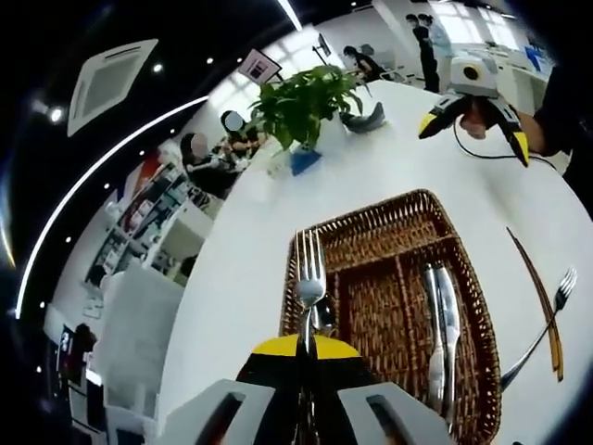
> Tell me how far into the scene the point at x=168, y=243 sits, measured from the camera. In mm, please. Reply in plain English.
Estimated at 2374 mm.
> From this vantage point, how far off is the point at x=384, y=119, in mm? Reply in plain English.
Around 537 mm.
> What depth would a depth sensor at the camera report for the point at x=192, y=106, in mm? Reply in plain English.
Depth: 3539 mm.
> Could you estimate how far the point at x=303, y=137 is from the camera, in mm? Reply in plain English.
That's 492 mm.
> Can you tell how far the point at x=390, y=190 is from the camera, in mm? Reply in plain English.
It's roughly 359 mm from the lens.
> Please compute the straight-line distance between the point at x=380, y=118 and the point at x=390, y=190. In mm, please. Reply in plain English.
Close to 357 mm.
